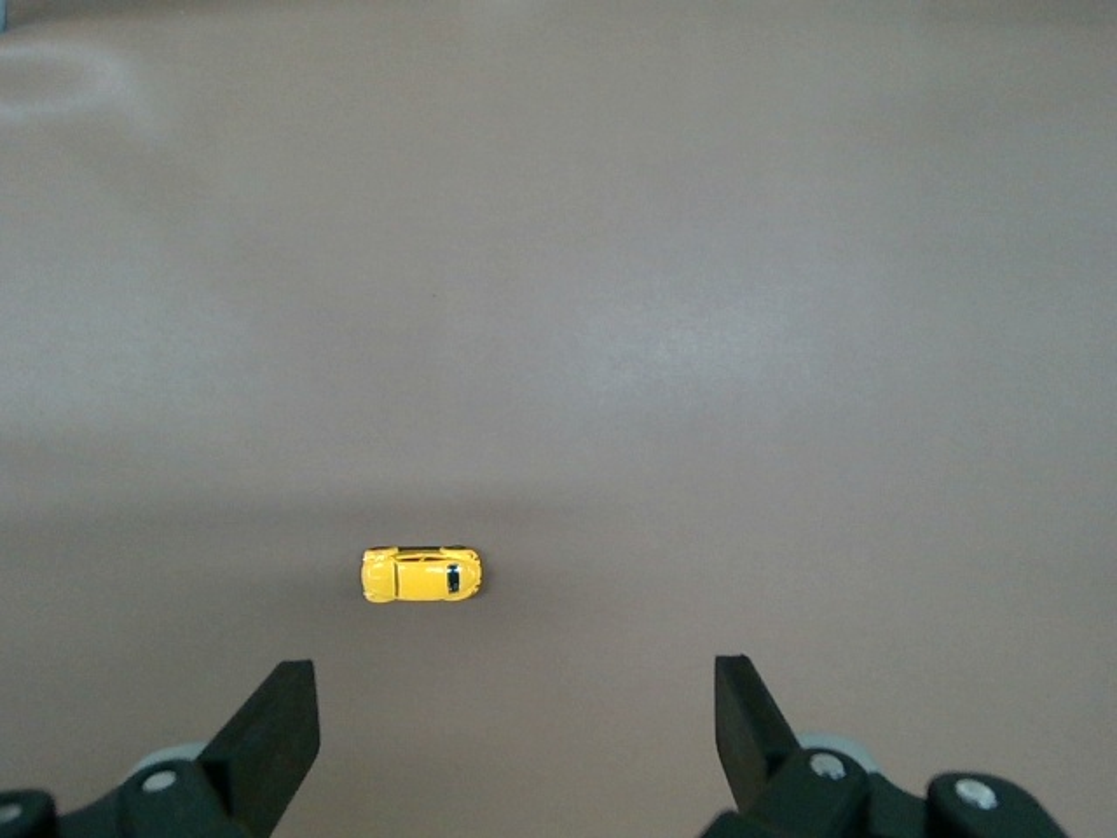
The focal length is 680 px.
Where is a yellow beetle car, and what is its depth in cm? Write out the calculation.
Location: (423, 576)
Opposite edges: (360, 575), (482, 575)
Apparent size = 482 - 360 = 122 px
Real size ≈ 10.6 cm
Depth = focal length × real size / apparent size = 680 × 10.6 / 122 = 59.1 cm
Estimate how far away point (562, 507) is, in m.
0.613
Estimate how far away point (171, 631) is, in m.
0.630
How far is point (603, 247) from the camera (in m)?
0.606
